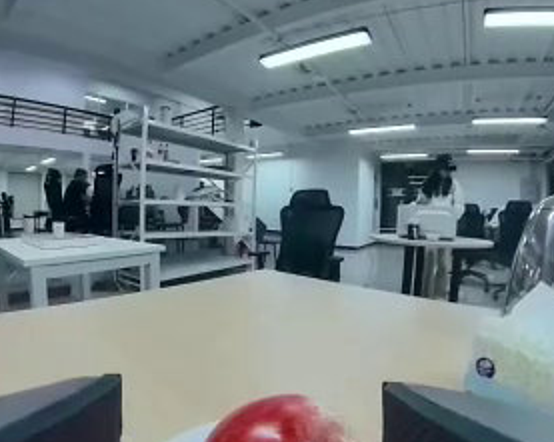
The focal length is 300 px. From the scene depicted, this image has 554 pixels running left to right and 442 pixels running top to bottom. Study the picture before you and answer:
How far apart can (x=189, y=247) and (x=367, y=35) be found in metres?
3.733

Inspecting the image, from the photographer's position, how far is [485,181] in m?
4.721

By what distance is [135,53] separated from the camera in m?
3.149

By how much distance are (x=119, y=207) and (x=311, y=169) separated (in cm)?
331.3

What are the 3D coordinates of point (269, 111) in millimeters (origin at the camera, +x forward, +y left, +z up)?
(4950, 118, 1843)

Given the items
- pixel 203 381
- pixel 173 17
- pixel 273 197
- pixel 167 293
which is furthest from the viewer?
pixel 273 197

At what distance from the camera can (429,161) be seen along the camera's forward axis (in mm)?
4988

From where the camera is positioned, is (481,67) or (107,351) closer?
(107,351)

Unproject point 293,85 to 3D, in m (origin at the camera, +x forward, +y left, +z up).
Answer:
(4.370, -0.257, 2.035)

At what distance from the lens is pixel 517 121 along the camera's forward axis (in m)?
3.923

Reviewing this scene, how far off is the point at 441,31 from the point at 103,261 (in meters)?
3.601

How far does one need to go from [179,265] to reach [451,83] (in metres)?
4.206

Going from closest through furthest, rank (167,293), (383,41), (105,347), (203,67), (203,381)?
(203,381) < (105,347) < (167,293) < (383,41) < (203,67)

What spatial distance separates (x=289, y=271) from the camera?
90.48 inches

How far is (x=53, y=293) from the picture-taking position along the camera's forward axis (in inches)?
95.79

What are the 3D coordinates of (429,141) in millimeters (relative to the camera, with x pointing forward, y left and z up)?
(4930, -2612, 1382)

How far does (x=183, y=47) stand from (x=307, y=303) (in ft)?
11.887

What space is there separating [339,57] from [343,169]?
1.972 metres

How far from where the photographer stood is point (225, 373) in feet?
0.962

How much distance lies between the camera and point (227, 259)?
435.6 cm

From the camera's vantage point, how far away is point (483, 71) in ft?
10.624

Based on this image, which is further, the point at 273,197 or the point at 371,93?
the point at 273,197
